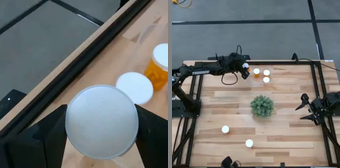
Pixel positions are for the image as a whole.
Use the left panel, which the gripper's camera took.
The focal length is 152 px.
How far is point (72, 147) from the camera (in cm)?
22.2
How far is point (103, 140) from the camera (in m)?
0.087
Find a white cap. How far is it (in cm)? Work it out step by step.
Position in the image: (101, 122)
Edge pixels: (65, 125), (137, 113)
Apparent size = sqrt((137 - 65)^2 + (125 - 113)^2) = 73 px
Actual size ≈ 4.4 cm
Depth = focal length * actual size / apparent size = 152 * 4.4 / 73 = 9.2 cm
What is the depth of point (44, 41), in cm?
144.1
